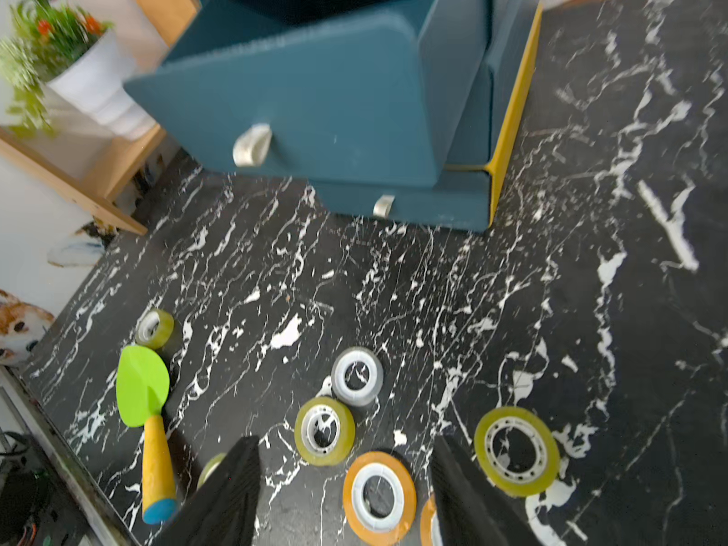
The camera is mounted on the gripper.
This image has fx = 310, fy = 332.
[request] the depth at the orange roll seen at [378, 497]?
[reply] 22.8 centimeters
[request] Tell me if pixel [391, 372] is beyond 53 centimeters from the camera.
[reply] No
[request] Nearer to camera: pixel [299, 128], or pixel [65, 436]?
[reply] Pixel [299, 128]
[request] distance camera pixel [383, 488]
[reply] 22.9 centimeters
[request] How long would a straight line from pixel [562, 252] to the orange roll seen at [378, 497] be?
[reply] 23.4 centimeters
